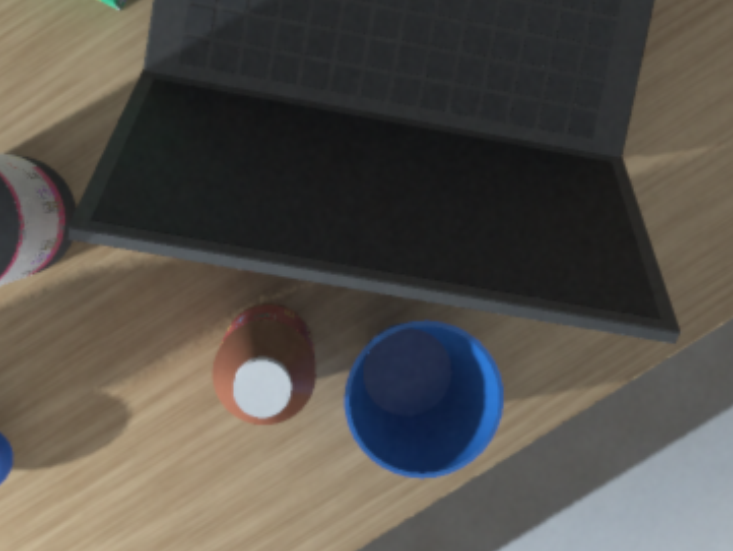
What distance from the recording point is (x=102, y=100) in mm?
701

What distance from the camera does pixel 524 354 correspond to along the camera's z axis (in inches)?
28.80

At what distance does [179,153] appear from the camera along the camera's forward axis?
2.004ft

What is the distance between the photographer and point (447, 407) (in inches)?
27.89

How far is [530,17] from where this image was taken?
0.701 metres

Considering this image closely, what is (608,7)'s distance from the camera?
70.4 centimetres

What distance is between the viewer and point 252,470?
2.382ft

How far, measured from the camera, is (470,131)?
2.310 feet
